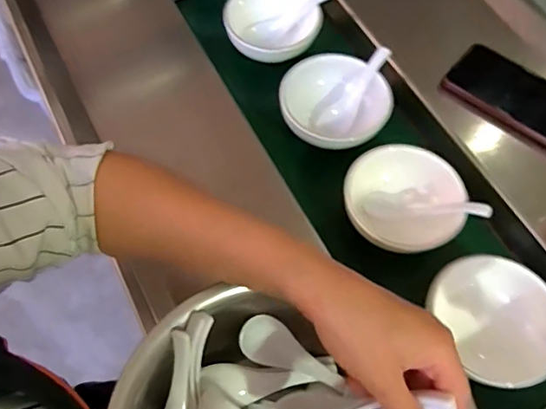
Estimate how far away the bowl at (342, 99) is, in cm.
56.3
